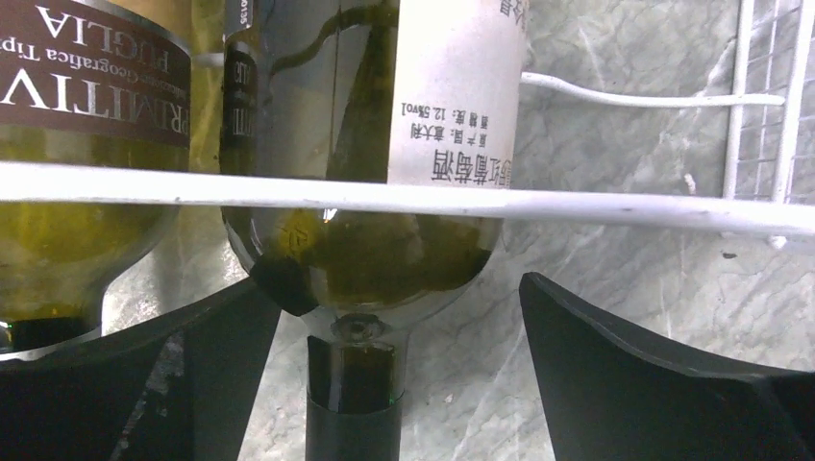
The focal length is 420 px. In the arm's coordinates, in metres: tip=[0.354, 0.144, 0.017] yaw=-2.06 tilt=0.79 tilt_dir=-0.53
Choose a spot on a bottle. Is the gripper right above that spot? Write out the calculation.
Bottle: pixel (94, 55)
Going straight down, the gripper lands at: (399, 281)
Error right in the picture ≈ -0.064 m
Error up in the picture ≈ 0.061 m
Picture right, in the arm's axes = (cos(yaw), sin(yaw)) = (cos(-2.06), sin(-2.06)) = (-0.470, -0.883)
Picture up, in the arm's axes = (-sin(yaw), cos(yaw)) = (0.883, -0.470)
Move = error right × picture right + error up × picture up = -0.064 × (-0.470, -0.883) + 0.061 × (0.883, -0.470) = (0.084, 0.028) m
Target = tip + move = (0.354, 0.144) + (0.084, 0.028) = (0.438, 0.172) m
Length of the move = √(0.084² + 0.028²) = 0.089 m
Lined up (within 0.02 m)? 0.089 ≥ 0.02, so no
